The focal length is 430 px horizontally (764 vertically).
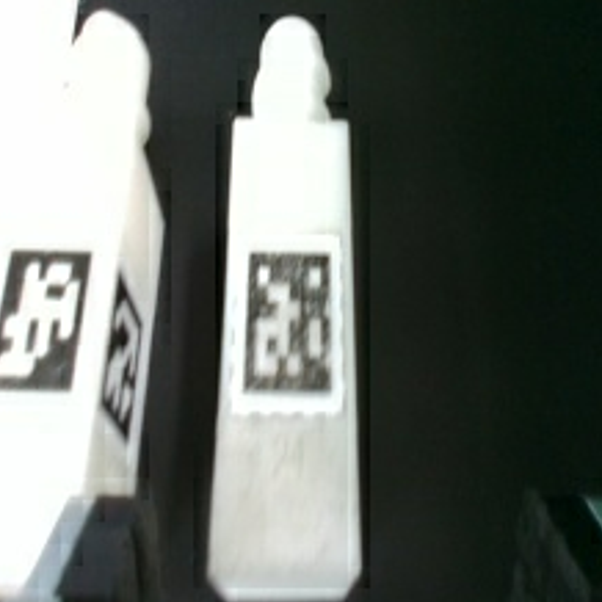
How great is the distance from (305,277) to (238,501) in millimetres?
33

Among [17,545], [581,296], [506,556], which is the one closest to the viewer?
[17,545]

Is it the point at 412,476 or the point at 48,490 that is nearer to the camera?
the point at 48,490

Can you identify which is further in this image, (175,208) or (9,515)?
(175,208)

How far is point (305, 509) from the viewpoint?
90mm

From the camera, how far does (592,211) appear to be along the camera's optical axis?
0.145m

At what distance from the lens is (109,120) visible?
116mm

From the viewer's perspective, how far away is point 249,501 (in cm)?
9.1

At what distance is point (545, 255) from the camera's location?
14.1cm

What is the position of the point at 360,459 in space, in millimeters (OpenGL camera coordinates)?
(17, -25, -124)

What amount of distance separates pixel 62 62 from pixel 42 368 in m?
0.083

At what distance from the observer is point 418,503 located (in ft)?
0.395

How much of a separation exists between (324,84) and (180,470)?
0.076 m

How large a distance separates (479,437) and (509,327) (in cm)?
2.4

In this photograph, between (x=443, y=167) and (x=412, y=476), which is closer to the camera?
(x=412, y=476)

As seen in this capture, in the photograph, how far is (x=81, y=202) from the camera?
0.355 feet

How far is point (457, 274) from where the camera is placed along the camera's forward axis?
138 mm

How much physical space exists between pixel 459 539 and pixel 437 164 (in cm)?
7.0

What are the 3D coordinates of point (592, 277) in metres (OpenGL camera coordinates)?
(0.094, 0.004, -0.139)

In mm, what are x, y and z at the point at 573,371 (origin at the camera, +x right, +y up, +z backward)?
(82, -12, -131)

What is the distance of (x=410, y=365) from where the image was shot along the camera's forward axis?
130 millimetres

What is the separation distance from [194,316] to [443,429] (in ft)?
0.249

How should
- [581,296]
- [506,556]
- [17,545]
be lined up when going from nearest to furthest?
[17,545] → [506,556] → [581,296]
